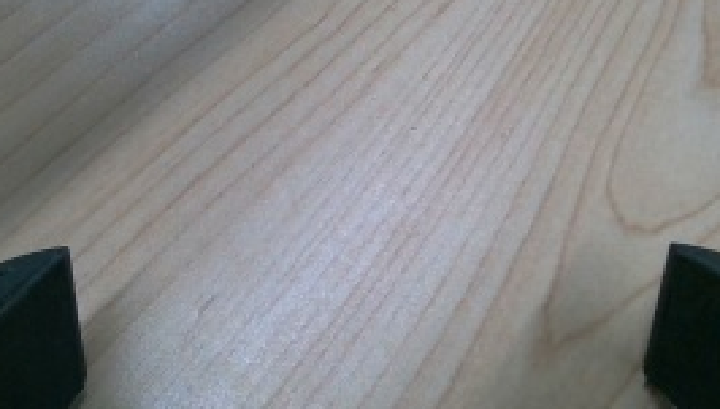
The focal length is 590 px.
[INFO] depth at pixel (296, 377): 8.5 cm
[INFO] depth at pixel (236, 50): 11.9 cm
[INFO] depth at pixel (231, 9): 12.6 cm
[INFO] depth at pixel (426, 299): 9.2 cm
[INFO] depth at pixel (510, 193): 10.2 cm
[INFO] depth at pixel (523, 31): 12.2 cm
